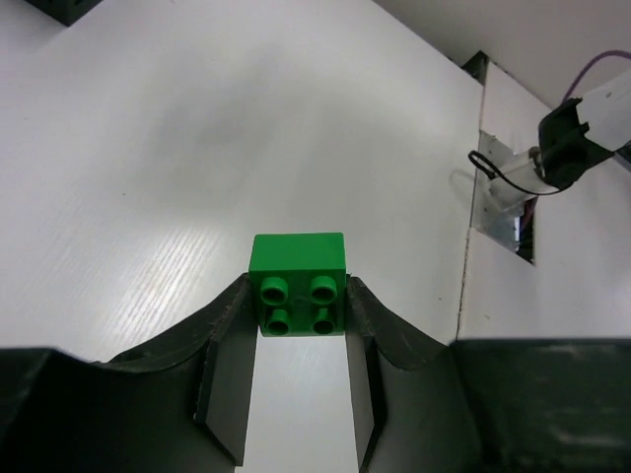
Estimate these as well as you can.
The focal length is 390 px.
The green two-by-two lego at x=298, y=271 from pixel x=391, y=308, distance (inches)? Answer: Around 13.2 in, point to point.
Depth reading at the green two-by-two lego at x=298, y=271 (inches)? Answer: I'd say 4.9 in.
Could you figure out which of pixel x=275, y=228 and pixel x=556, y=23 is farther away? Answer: Pixel x=556, y=23 is further away.
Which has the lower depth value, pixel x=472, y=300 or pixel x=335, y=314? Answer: Pixel x=335, y=314 is nearer.
